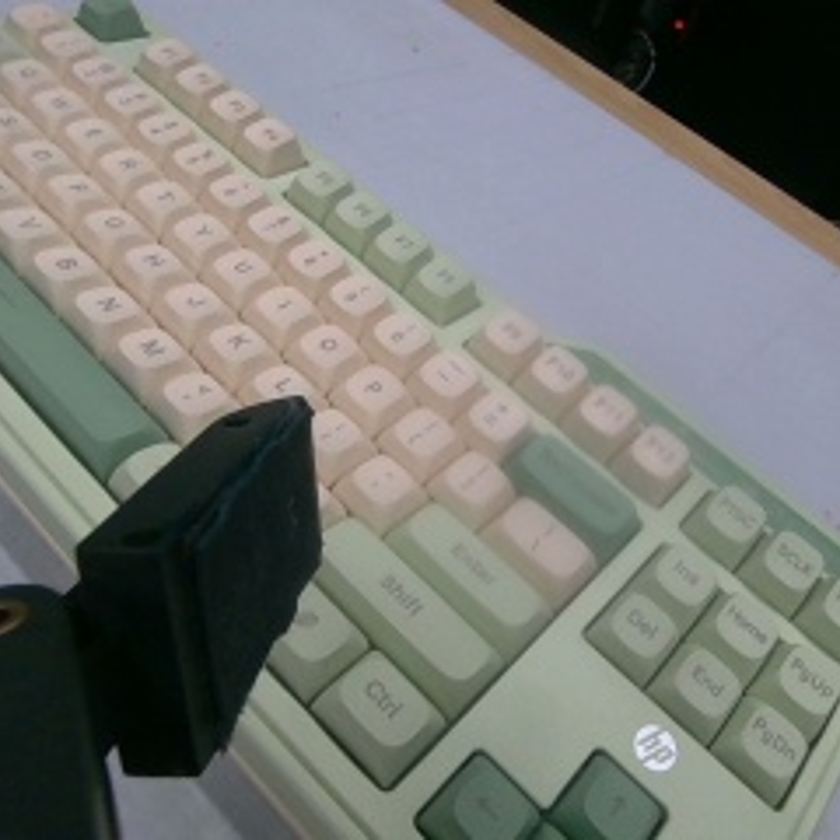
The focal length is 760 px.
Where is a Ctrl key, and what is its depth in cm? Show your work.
Position in the image: (386, 722)
Endpoints: (339, 679), (418, 758)
Span in pixels = √((418 - 339)² + (758 - 679)²) = 112 px
True span ≈ 2.2 cm
Distance = focal length × true span / span in pixels = 760 × 2.2 / 112 = 14.9 cm
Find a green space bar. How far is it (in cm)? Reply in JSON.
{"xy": [85, 407], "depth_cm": 17.7}
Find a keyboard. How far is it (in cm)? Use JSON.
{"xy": [586, 656], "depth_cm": 18.0}
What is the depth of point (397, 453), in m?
0.198
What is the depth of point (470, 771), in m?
0.153
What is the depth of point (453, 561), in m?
0.179
